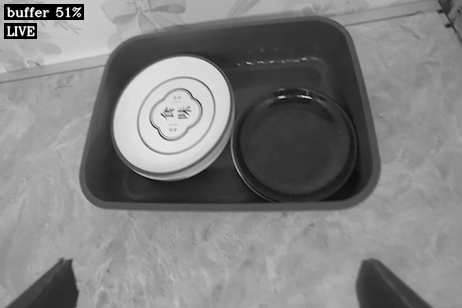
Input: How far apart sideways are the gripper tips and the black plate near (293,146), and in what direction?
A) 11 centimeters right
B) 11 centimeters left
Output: A
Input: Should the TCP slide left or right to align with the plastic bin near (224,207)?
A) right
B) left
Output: A
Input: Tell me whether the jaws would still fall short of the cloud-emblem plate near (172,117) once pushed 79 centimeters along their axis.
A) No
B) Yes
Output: A
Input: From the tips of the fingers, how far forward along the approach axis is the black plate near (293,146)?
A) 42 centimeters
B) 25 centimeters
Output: B
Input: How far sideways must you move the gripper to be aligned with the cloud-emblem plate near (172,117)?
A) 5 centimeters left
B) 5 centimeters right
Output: A
